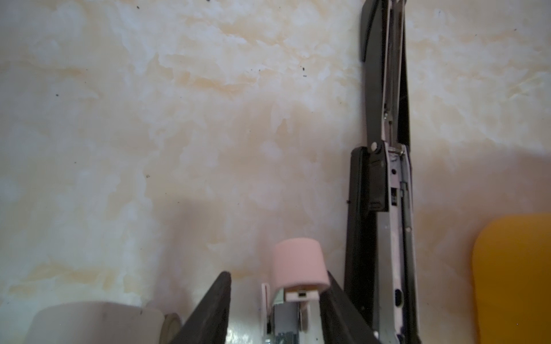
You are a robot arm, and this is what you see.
[request] whats the distance gripper tips -> the long black stapler at (384, 184)
Report lengths in cm.
[reply] ~8.9 centimetres
[request] How much should the end effector move right or left, up or down, and forward or back to get to the small pink stapler at (298, 265) in cm?
[reply] right 1.0 centimetres; up 2.7 centimetres; back 1.3 centimetres
[request] Which way should you move, and how far in each direction, so you point directly at the metal channel in cm?
[reply] right 0.7 centimetres; down 3.3 centimetres
